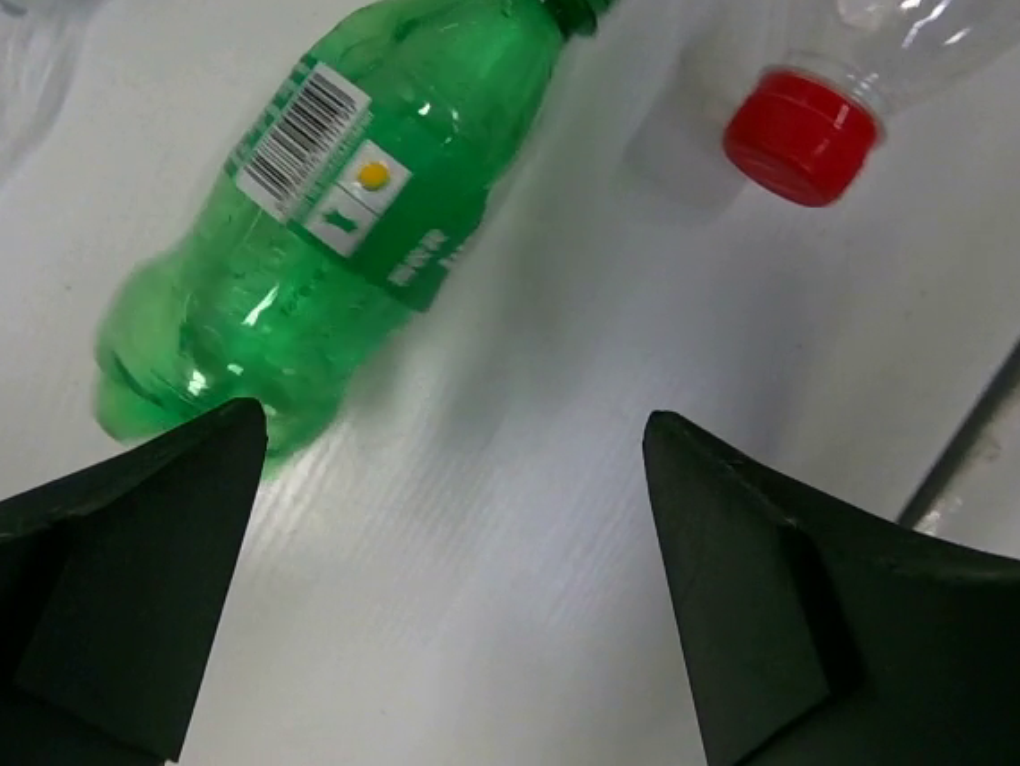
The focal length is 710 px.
[request] From the camera's view, does putting your hand on the left side of the green bottle at (333, 228) and pushing move the green bottle at (333, 228) toward the red cap at (799, 138)?
[reply] yes
[request] Passing an item from the spot of the green bottle at (333, 228) to the spot of the red cap at (799, 138), which image direction does it move: left or right?
[reply] right
